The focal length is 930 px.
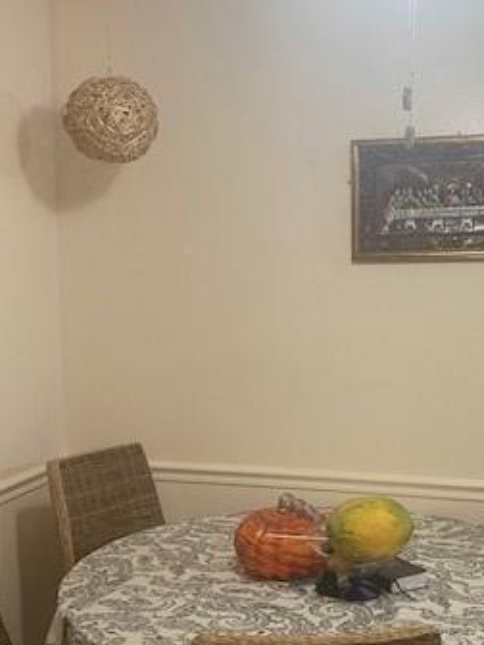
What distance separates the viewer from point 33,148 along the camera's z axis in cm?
296

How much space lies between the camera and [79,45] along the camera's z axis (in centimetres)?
303

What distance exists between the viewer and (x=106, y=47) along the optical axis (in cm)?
301

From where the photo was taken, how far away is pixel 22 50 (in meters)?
2.90

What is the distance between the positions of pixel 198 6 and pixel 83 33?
382 mm

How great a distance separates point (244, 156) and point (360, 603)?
1.50 meters

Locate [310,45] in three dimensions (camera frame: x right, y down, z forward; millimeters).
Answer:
(204, -812, 2828)

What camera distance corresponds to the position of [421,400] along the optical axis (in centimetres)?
277

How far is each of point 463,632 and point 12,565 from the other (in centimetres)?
157

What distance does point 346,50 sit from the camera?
2796mm

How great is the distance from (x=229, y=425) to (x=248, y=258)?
53 centimetres

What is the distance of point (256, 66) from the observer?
2.88 metres

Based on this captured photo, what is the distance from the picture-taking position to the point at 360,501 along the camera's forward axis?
77.8 inches

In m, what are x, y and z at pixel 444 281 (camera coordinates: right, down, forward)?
(0.60, -0.12, 2.73)

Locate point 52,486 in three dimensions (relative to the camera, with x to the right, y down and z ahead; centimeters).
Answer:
(-52, 46, 259)

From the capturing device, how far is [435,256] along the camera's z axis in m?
2.73

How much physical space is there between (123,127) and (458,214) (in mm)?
966

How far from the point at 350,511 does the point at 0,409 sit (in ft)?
4.10
